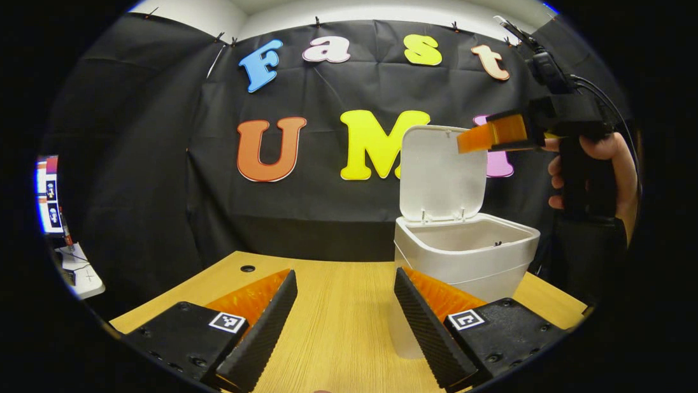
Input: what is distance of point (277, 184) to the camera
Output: 71 cm
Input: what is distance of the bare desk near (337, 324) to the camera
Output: 34 cm
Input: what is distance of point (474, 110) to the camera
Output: 63 cm
